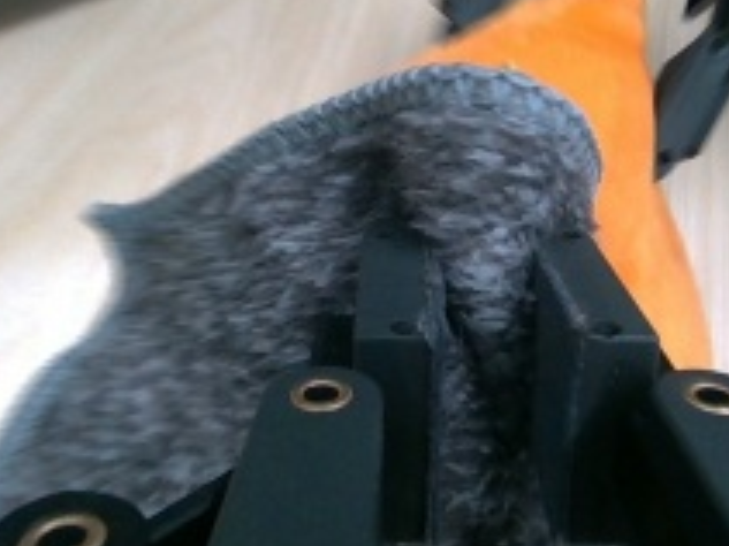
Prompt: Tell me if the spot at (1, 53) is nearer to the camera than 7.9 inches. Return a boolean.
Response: false

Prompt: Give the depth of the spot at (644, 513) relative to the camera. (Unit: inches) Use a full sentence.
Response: From the viewpoint of this photo, the spot at (644, 513) is 2.8 inches away.

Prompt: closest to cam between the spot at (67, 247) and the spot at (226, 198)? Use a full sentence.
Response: Of the two, the spot at (67, 247) and the spot at (226, 198), the one nearest the camera is the spot at (226, 198).

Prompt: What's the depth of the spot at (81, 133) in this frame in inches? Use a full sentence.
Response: Looking through the camera, the spot at (81, 133) is about 10.6 inches away.

